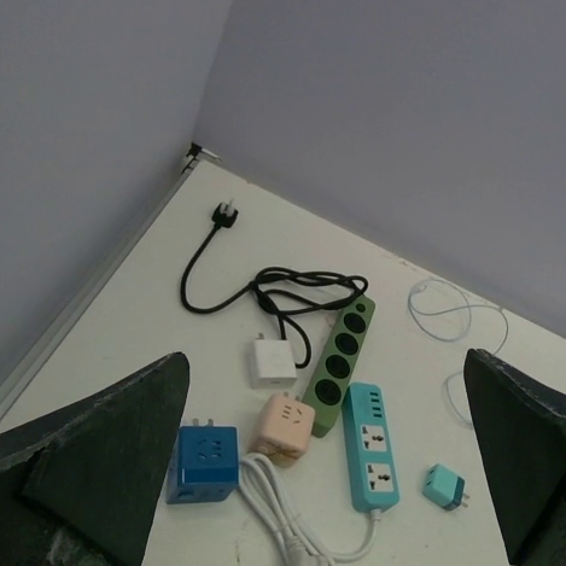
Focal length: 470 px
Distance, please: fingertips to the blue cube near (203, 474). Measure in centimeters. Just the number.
36.8
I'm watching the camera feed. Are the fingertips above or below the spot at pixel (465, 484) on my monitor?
above
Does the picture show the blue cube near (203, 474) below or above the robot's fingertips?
below
